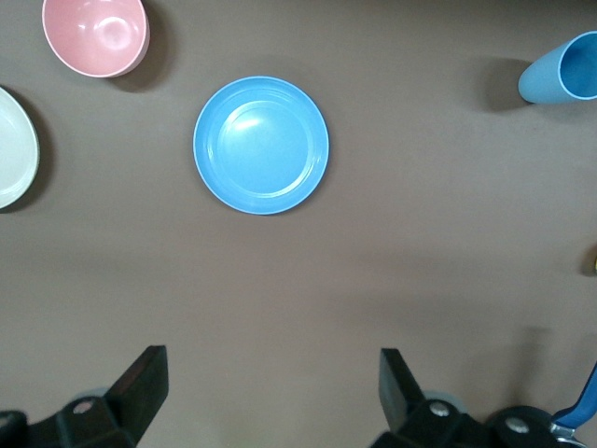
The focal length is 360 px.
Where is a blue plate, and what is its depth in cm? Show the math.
Position in the image: (259, 142)
Opposite edges: (213, 97), (309, 194)
Size in the image = sqrt((309 - 213)^2 + (194 - 97)^2) = 136 px
Real size ≈ 19.8 cm
Distance = focal length * real size / size in the image = 360 * 19.8 / 136 = 52.4 cm
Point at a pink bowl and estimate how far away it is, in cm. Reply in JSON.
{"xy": [98, 36], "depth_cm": 51.2}
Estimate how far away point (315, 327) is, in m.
0.598
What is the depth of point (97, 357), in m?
0.609
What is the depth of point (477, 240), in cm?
57.3
